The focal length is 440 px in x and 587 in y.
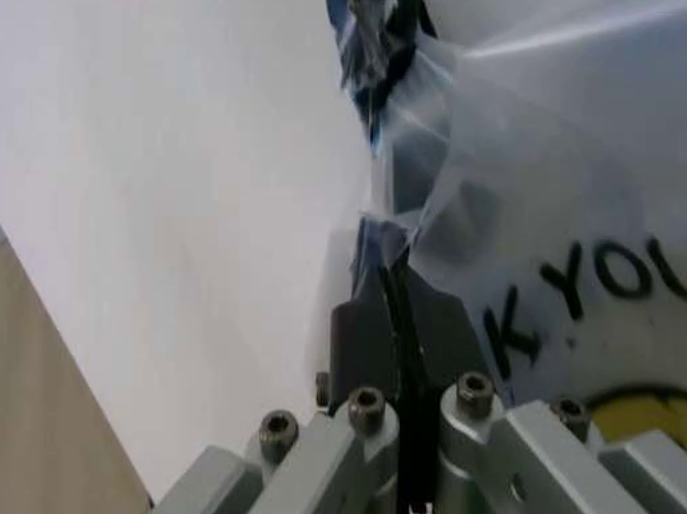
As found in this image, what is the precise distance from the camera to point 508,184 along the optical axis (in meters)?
0.20

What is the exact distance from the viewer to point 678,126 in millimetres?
160

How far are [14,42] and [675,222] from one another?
62.0 centimetres

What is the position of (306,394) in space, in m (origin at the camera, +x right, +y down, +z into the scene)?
(-0.031, 0.088, 0.366)

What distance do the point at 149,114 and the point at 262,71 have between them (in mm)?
148

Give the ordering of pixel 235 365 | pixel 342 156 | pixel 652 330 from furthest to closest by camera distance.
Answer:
pixel 235 365
pixel 342 156
pixel 652 330

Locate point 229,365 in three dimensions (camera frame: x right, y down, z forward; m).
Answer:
(-0.114, 0.082, 0.433)

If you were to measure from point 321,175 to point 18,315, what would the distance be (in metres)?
1.96

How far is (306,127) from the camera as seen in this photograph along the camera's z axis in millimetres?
279

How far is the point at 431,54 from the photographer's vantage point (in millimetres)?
195

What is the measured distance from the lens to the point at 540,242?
0.20m

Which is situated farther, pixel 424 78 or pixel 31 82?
pixel 31 82

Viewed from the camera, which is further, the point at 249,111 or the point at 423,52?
the point at 249,111

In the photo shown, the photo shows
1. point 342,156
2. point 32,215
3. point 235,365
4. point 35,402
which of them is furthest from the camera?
point 35,402

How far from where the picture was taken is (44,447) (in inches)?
64.60

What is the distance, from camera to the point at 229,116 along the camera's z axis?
0.32 metres

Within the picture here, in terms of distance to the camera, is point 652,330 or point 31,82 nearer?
point 652,330

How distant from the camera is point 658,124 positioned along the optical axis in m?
0.16

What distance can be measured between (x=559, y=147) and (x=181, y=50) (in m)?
0.27

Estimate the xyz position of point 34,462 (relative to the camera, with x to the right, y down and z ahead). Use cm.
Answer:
(-117.8, 58.7, 161.6)

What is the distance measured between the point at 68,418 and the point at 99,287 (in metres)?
1.43

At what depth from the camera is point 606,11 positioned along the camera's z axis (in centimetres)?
16.9

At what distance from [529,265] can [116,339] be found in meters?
0.57
